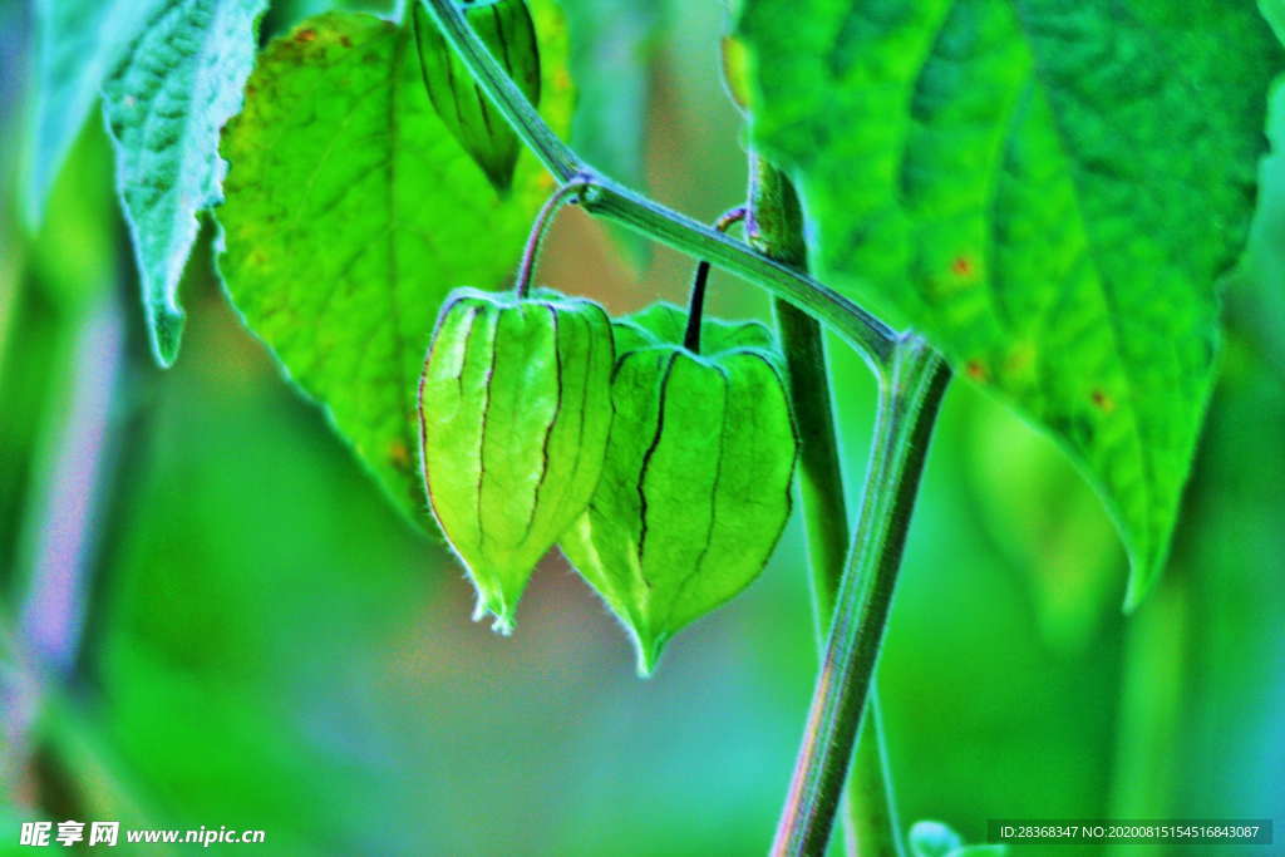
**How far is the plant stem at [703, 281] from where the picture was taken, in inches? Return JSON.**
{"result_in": 8.2}

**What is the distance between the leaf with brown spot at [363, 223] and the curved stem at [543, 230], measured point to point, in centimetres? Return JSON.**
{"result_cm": 3.1}

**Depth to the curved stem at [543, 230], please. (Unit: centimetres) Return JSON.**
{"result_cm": 20.0}

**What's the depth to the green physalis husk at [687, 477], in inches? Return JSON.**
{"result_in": 7.8}

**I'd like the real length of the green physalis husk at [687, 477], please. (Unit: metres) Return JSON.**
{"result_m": 0.031}

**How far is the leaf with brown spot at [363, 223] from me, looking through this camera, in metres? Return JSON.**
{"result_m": 0.225}

